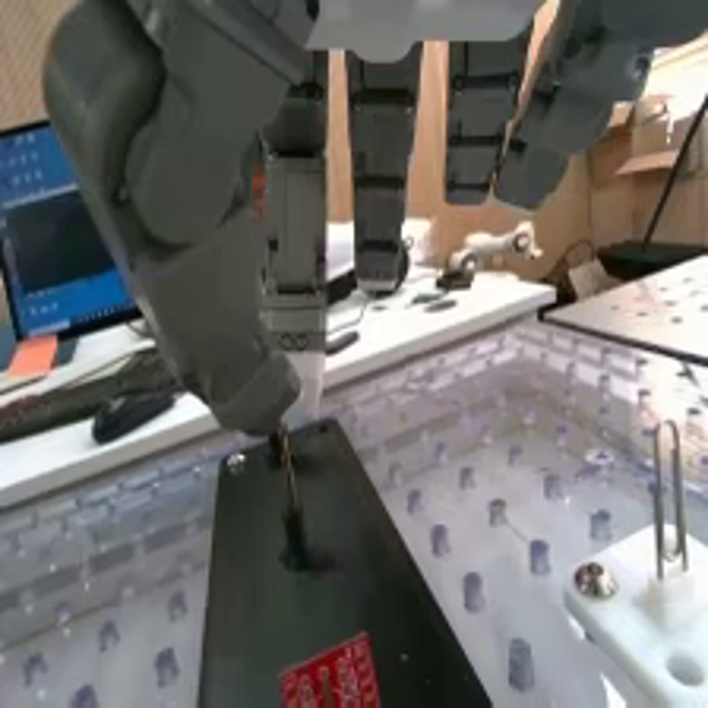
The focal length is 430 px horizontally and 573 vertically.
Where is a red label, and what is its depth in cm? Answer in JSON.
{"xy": [333, 677], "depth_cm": 8.9}
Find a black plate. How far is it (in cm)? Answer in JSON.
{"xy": [317, 586], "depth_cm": 14.0}
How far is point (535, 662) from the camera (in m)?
0.112
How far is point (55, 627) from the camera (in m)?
0.170
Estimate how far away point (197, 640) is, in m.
0.147
